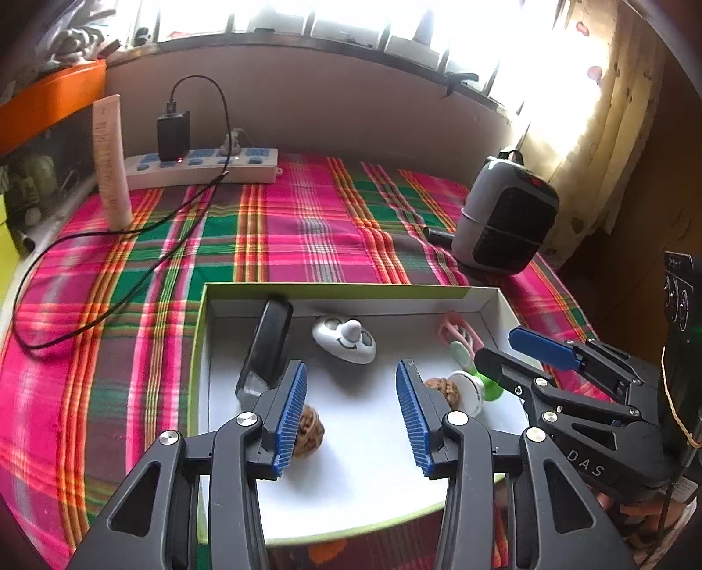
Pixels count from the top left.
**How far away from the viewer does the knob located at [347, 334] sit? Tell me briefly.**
Close to 6.5 inches.

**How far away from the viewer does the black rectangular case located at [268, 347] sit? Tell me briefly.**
Close to 5.7 inches.

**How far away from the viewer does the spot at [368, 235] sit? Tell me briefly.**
Close to 11.0 inches.

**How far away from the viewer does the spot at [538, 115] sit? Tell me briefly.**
Close to 17.6 inches.

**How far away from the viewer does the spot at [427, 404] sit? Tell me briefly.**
Close to 3.4 inches.

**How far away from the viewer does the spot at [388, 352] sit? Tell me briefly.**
Close to 7.6 inches.

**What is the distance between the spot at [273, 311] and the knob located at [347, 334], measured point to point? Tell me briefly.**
1.9 inches or so.

